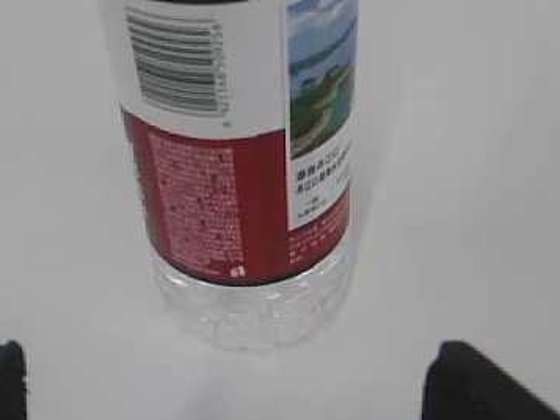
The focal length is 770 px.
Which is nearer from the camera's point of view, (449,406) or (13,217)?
(449,406)

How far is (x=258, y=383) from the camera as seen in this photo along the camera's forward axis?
24.1 centimetres

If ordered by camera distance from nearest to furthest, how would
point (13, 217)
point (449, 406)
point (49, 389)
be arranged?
1. point (449, 406)
2. point (49, 389)
3. point (13, 217)

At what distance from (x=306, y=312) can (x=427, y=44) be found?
0.182m

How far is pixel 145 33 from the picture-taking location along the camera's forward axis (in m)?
0.170

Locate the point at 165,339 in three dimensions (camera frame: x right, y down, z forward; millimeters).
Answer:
(-38, 43, 253)

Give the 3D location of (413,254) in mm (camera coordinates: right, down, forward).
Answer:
(47, 16, 278)

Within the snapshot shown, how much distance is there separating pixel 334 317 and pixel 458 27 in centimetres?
19.0

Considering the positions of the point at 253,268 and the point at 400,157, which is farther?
the point at 400,157

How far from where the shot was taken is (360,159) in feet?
1.034

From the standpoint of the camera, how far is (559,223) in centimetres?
28.7

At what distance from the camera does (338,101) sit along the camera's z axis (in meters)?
0.194

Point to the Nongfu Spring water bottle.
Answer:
(231, 97)

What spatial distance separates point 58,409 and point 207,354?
0.162 ft

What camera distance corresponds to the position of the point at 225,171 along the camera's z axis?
193 mm

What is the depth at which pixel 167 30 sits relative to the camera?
166 mm

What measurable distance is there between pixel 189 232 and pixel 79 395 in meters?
0.070

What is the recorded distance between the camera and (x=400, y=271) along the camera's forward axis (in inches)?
10.72
